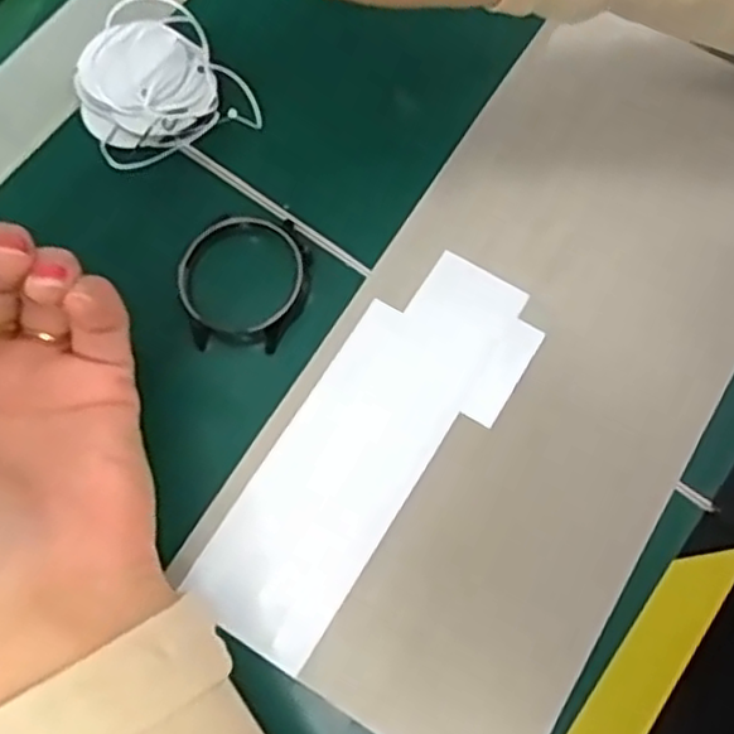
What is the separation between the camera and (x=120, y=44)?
1.058 ft

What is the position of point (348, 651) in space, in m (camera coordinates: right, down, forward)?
(-0.006, 0.110, 0.336)

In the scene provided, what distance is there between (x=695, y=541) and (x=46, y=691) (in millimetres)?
193

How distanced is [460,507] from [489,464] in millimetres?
22

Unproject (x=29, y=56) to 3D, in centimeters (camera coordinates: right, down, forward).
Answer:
(-13.0, -12.1, 33.0)

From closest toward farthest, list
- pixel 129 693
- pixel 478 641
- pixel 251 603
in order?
pixel 129 693 → pixel 251 603 → pixel 478 641

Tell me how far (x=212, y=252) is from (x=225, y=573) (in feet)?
0.36

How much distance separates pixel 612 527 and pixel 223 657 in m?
0.17

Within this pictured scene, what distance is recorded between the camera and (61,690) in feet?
0.70

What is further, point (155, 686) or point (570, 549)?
point (570, 549)

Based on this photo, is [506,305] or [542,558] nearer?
[506,305]

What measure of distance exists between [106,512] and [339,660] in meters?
0.14

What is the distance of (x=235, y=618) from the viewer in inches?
11.11

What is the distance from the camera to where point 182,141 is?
316 millimetres

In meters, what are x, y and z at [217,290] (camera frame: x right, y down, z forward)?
(-0.053, -0.028, 0.306)

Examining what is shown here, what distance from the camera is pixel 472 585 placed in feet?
1.15

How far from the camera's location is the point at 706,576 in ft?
0.87

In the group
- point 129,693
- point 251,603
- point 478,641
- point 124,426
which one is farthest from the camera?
point 478,641

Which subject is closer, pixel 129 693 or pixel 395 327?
pixel 129 693

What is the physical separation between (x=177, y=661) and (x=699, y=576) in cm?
16.1

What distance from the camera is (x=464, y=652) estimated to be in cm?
34.0

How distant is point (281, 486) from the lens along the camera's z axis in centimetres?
29.6

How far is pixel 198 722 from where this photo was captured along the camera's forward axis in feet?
0.74
